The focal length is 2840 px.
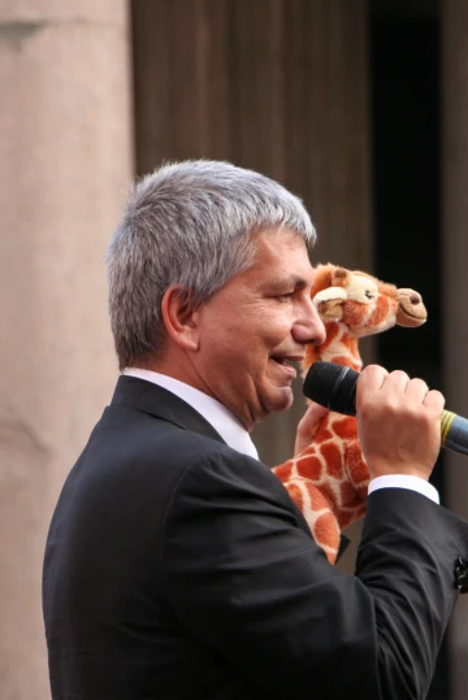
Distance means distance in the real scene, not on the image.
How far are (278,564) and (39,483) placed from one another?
4.16m

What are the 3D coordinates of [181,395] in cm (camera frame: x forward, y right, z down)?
(366, -7, 6)

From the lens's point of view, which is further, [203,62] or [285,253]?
[203,62]

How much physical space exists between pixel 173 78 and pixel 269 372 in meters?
4.70

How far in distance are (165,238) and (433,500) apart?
0.51m

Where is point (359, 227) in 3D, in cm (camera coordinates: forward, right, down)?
(890, 39, -38)

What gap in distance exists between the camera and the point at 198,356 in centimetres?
367

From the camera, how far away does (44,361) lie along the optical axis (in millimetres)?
7389

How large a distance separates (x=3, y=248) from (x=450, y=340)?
1.94 m

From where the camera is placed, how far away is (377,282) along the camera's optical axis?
170 inches

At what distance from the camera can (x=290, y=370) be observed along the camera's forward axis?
12.2 feet

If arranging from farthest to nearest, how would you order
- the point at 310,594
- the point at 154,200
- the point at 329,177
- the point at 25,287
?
the point at 329,177 → the point at 25,287 → the point at 154,200 → the point at 310,594

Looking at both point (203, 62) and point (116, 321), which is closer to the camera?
point (116, 321)

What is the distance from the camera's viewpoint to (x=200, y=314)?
365 centimetres

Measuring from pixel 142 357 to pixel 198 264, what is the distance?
0.21 metres

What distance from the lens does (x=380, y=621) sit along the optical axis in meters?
3.24

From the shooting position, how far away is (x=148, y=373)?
3.73 metres

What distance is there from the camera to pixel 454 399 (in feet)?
28.9

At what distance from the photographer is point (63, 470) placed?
740cm

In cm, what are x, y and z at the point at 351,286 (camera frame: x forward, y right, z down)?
(420, 17, -9)

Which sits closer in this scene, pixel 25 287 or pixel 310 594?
pixel 310 594

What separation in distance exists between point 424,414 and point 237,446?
0.30 m

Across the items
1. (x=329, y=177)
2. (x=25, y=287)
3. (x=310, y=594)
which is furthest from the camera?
(x=329, y=177)
